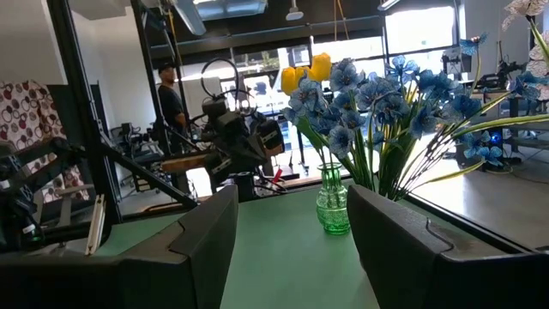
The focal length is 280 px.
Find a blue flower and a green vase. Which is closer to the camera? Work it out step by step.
Blue flower: at (341, 136), depth ~ 27.7 cm
Green vase: at (330, 198), depth ~ 52.7 cm
Compare the depths: 27.7 < 52.7
Closer: blue flower
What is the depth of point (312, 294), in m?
0.38
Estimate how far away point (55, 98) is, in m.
3.42
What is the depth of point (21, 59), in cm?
318.6
